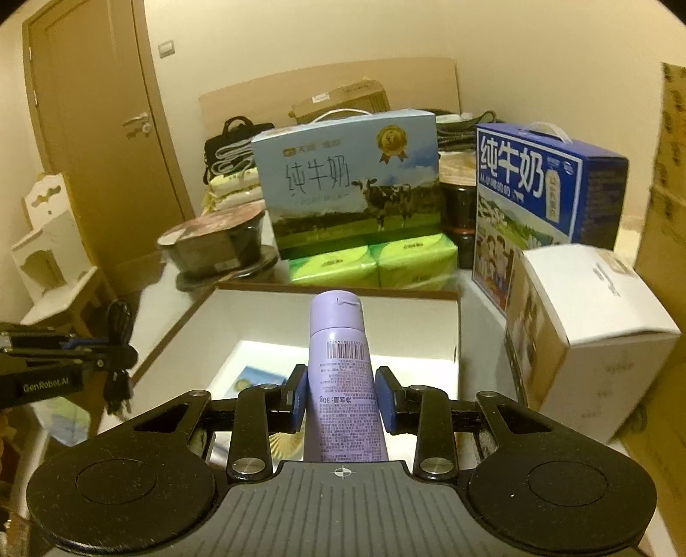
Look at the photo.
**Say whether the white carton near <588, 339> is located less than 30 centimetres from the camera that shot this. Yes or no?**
Yes

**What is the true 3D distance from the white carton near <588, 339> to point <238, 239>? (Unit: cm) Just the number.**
50.3

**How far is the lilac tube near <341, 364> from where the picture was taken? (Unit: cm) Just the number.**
12.7

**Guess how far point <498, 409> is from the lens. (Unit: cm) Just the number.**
7.9

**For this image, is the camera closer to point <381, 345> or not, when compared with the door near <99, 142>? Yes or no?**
Yes

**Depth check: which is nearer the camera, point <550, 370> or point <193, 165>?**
point <550, 370>

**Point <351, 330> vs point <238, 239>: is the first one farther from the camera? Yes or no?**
No

